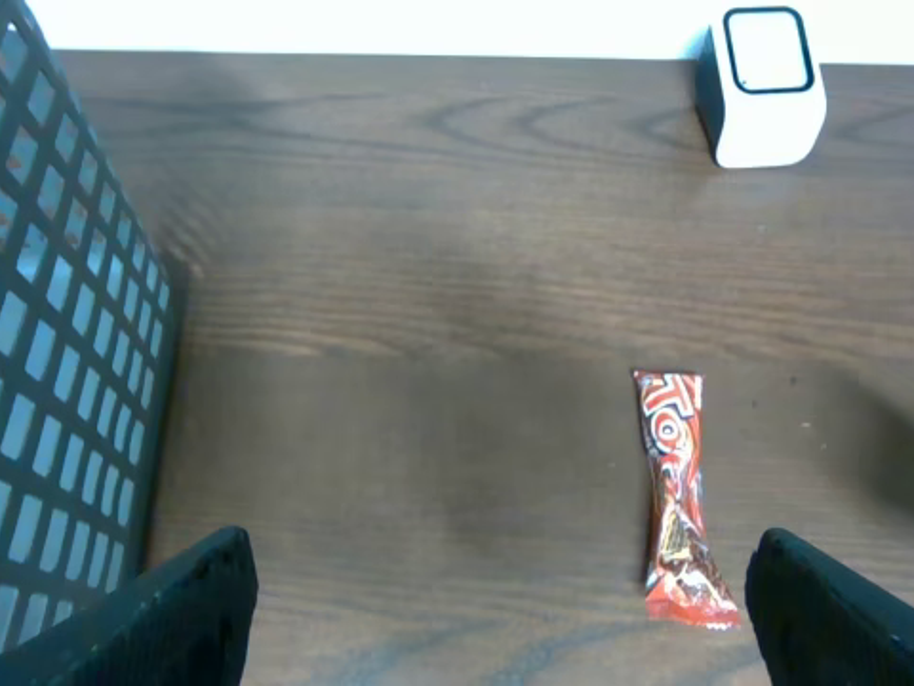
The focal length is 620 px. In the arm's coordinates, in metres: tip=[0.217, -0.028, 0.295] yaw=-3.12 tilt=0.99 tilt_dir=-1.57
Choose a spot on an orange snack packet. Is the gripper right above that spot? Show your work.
Orange snack packet: at (690, 599)
Going straight down, the gripper lands at: (478, 668)
Gap right in the image ≈ 0.120 m
Gap up in the image ≈ 0.034 m
Image right, in the arm's axes = (cos(yaw), sin(yaw)) = (cos(-3.12), sin(-3.12)) = (-1.000, -0.022)
Image up, in the arm's axes = (-sin(yaw), cos(yaw)) = (0.022, -1.000)
Move = gap right × image right + gap up × image up = 0.120 × (-1.000, -0.022) + 0.034 × (0.022, -1.000) = (-0.119, -0.037) m
New position = tip + move = (0.217, -0.028) + (-0.119, -0.037) = (0.098, -0.065) m
Length of the move = √((-0.119)² + (-0.037)²) = 0.125 m
Lined up (within 0.02 m)? 0.125 ≥ 0.02, so no
